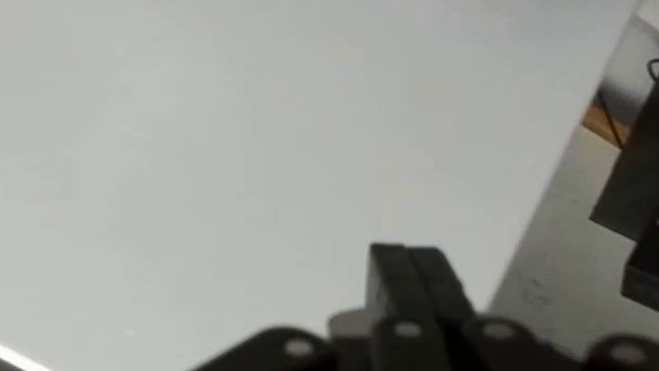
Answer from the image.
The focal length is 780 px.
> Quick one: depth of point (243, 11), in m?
I'd estimate 0.278m.
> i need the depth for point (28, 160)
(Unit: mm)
About 252mm from the camera.
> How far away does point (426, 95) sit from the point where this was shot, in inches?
Around 11.2in.
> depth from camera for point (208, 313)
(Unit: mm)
The camera is 257mm from point (208, 313).
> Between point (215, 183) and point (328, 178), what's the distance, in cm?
3.9cm or so.
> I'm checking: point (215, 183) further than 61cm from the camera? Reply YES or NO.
NO.
